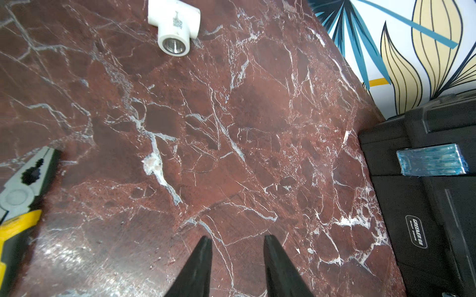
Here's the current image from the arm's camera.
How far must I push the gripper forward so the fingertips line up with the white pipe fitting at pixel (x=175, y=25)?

17.7cm

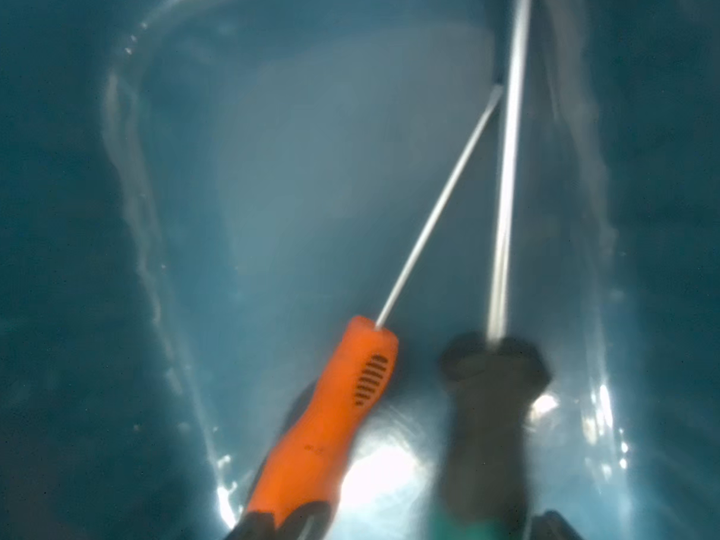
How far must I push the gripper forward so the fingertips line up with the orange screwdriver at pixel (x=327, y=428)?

1.5cm

